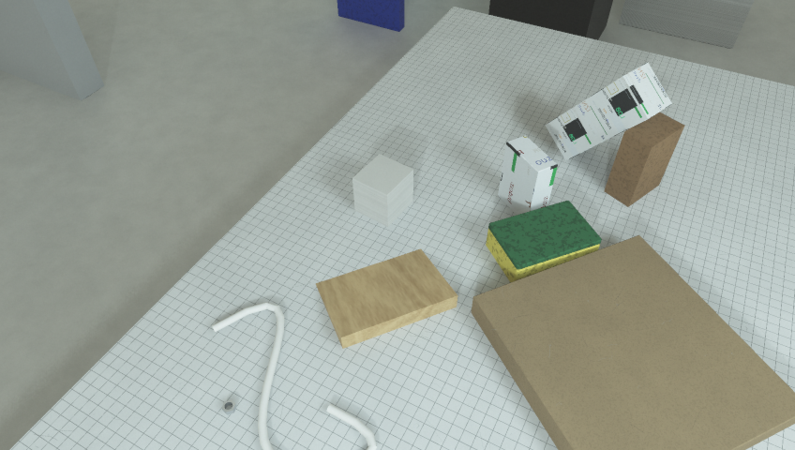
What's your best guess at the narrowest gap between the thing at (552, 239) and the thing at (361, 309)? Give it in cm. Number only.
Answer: 6
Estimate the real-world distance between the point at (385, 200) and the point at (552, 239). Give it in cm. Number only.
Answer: 16
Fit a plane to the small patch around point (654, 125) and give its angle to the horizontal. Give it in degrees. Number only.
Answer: 0
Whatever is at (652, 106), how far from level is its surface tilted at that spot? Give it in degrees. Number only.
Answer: 37
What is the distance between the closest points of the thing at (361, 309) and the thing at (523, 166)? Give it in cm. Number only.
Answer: 11
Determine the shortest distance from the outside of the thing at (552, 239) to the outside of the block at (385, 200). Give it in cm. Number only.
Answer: 10
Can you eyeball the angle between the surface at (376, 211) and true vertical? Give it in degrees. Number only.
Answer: 0
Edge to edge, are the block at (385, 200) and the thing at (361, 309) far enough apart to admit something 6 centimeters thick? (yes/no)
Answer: no
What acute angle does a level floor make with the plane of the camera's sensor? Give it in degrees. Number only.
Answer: 44
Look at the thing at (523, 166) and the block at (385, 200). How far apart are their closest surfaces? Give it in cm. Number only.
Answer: 9
